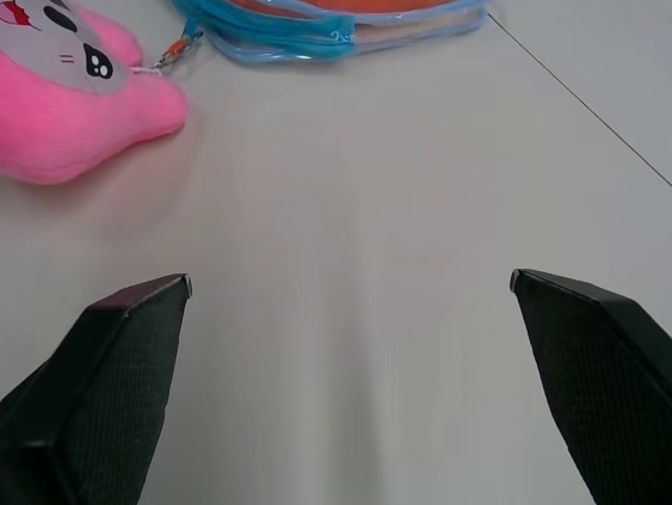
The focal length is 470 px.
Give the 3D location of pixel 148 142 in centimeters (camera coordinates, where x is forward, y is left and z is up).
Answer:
(22.2, 8.9, 5.2)

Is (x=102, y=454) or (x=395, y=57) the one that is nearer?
(x=102, y=454)

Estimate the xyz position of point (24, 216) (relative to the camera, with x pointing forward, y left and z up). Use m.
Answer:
(0.194, 0.130, 0.015)

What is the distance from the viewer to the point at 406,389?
0.182m

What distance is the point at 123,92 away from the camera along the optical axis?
0.185m

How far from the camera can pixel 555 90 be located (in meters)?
0.287

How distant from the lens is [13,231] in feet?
0.626

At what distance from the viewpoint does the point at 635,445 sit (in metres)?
0.065

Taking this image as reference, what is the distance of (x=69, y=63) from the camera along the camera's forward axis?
16.8 cm

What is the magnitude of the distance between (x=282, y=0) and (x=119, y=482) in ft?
0.764

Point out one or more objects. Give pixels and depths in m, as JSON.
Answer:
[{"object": "charm", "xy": [44, 79], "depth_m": 0.161}]

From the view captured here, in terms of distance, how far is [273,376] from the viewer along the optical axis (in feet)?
0.583

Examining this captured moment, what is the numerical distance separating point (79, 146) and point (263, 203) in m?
0.077

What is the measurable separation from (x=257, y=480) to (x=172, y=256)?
0.308 ft

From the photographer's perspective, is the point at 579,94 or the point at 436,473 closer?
the point at 436,473

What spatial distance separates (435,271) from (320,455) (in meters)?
0.091

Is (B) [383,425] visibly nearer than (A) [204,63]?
Yes

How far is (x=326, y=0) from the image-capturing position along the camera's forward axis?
0.274 metres
